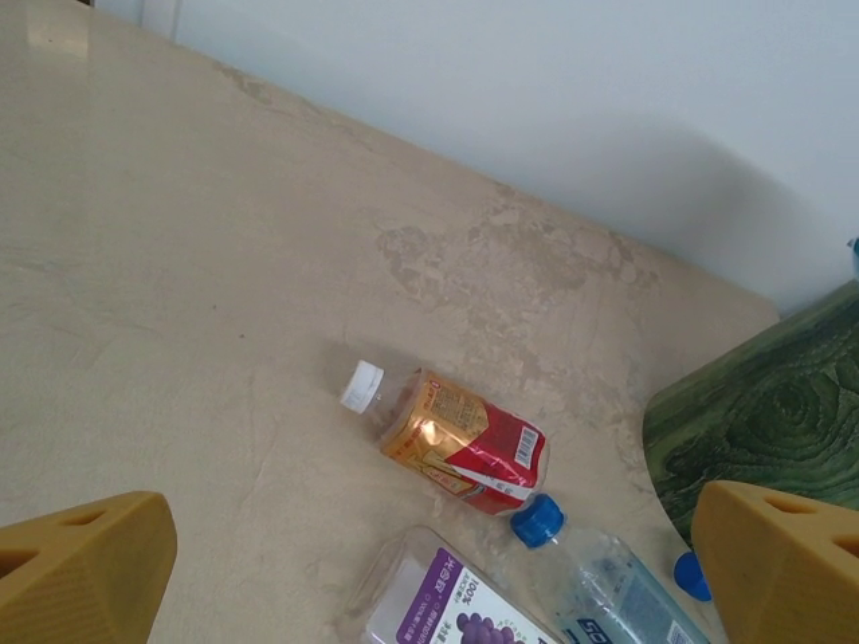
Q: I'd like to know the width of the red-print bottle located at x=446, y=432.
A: Best guess: 57 mm.
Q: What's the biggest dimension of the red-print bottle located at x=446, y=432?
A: around 129 mm
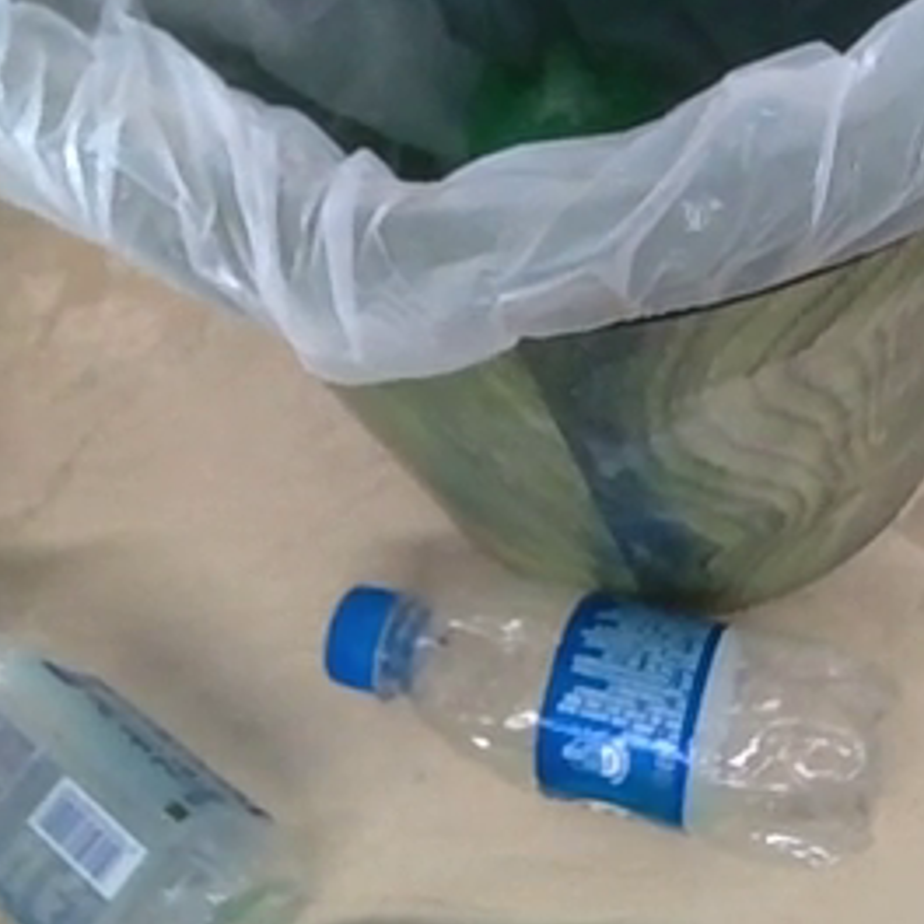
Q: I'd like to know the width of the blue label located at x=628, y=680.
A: Best guess: 40 mm.
